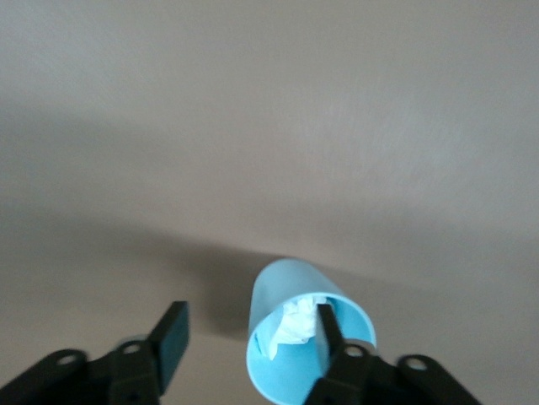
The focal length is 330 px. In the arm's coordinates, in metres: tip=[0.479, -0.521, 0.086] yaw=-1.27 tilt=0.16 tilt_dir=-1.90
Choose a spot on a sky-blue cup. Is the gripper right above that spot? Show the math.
Sky-blue cup: at (285, 379)
Where the gripper would land: (243, 265)
Gap right in the image ≈ 0.019 m
Gap up in the image ≈ -0.044 m
Image right, in the arm's axes = (cos(yaw), sin(yaw)) = (cos(-1.27), sin(-1.27)) = (0.296, -0.955)
Image up, in the arm's axes = (-sin(yaw), cos(yaw)) = (0.955, 0.296)
Move = gap right × image right + gap up × image up = 0.019 × (0.296, -0.955) + (-0.044) × (0.955, 0.296) = (-0.036, -0.031) m
Target = tip + move = (0.479, -0.521) + (-0.036, -0.031) = (0.443, -0.552) m
Distance to move = √((-0.036)² + (-0.031)²) = 0.048 m
Lined up (within 0.02 m)? 0.048 ≥ 0.02, so no
